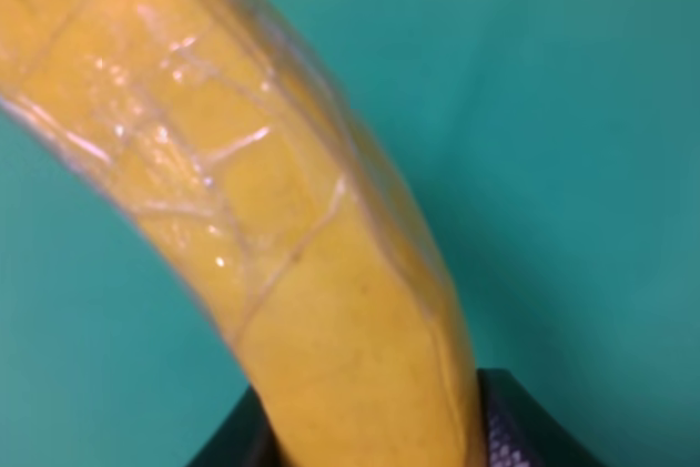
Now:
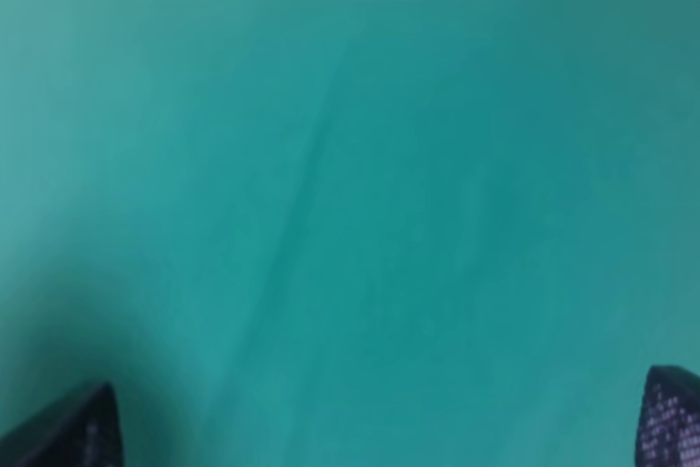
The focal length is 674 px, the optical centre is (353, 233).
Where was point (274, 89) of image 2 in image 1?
[404, 5]
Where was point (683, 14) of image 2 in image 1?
out of view
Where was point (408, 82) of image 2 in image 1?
out of view
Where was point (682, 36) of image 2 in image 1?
out of view
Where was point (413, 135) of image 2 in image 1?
[615, 85]
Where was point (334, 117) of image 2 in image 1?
[493, 52]
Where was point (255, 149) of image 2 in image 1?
[371, 100]
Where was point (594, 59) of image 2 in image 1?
out of view
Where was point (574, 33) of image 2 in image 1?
out of view
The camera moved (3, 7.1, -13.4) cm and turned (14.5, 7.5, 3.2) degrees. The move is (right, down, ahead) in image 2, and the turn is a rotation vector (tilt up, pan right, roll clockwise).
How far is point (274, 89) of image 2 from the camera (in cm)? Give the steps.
Same point in image 1: (404, 5)
Lens distortion: small
Without the rotation = (404, 5) rotated by (-14.5, -7.5, -3.2) degrees = (307, 184)
Shift in y = 184 − 89 = 95 px
Pixels from centre = 184 − 233 = -49 px
Depth = (focal length × move down − pixels from centre × move ahead) / shift = (674 × 7.1 − (-49) × (-13.4)) / 95 = (4785.4 − 656.6) / 95 = 4128.8 / 95 = 43.5 cm
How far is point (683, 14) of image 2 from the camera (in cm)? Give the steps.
Same point in image 1: out of view, so can't triangulate
Depth by eye ≈ 44.8 cm
